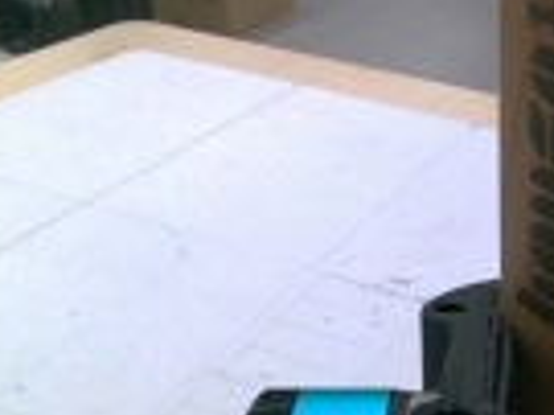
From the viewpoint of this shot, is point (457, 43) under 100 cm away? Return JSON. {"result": false}
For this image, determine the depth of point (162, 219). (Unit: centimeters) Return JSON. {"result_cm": 44.8}
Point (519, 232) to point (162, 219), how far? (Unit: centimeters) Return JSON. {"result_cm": 36.8}
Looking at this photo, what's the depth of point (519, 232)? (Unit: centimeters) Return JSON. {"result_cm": 8.8}
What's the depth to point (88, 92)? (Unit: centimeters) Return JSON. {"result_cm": 59.5}
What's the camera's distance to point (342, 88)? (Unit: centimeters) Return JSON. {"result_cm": 60.3}
